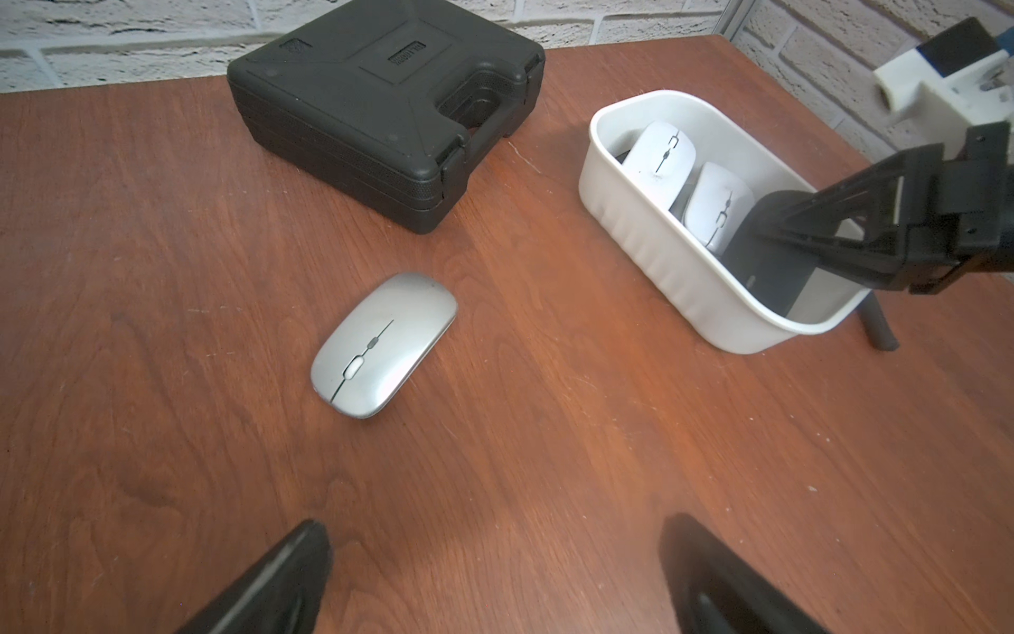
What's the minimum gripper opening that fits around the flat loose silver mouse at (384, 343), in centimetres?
Best guess: 5.6 cm.
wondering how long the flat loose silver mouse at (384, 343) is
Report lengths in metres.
I make the flat loose silver mouse at (384, 343) about 0.107 m.
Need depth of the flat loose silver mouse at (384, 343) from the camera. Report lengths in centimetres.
I'd estimate 23.2 cm.
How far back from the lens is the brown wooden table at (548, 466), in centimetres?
I'd estimate 23.8 cm.
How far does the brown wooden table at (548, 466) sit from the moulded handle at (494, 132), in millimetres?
It's about 271 mm.
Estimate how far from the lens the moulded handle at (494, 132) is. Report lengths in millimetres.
Estimated at 325 mm.
